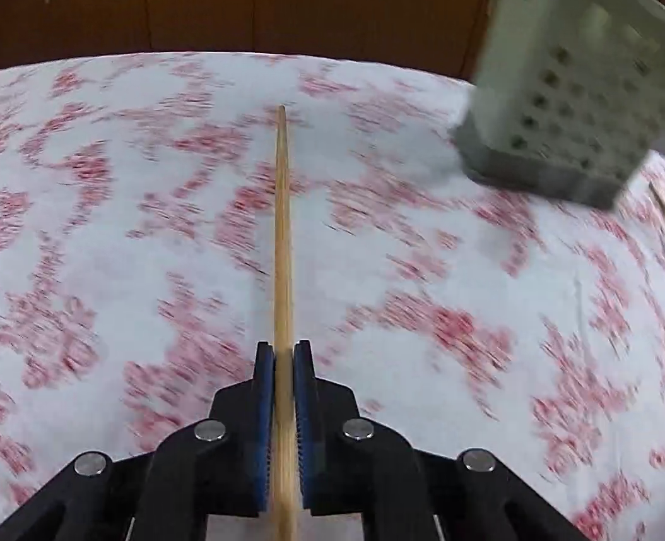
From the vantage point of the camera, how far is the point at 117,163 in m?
0.17

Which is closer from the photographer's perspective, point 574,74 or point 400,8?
point 574,74

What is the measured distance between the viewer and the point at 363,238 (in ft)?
0.56

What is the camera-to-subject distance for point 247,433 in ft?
0.26

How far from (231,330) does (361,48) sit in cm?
130.9

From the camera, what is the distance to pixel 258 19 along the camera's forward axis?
1.07 metres

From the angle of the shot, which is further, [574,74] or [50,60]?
[50,60]

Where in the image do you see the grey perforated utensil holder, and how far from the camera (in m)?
[582, 98], 0.158 m

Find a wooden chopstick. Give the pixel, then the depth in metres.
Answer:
(283, 238), 0.154 metres

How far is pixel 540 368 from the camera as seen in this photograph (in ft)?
0.47

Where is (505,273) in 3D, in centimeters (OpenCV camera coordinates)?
(8.2, 0.2, 17.0)

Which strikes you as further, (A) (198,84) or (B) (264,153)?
(A) (198,84)

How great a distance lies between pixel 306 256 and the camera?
0.16 meters

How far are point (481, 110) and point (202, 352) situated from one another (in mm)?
190

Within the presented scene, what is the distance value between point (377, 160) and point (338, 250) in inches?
2.72

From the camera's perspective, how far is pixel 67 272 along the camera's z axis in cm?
13.4

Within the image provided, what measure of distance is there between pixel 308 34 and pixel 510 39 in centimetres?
119.4

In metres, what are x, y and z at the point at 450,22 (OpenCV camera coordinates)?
(0.430, -0.828, 1.087)

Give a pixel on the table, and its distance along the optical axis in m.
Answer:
(32, 257), 0.134 m

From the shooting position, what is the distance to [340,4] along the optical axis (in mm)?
1044
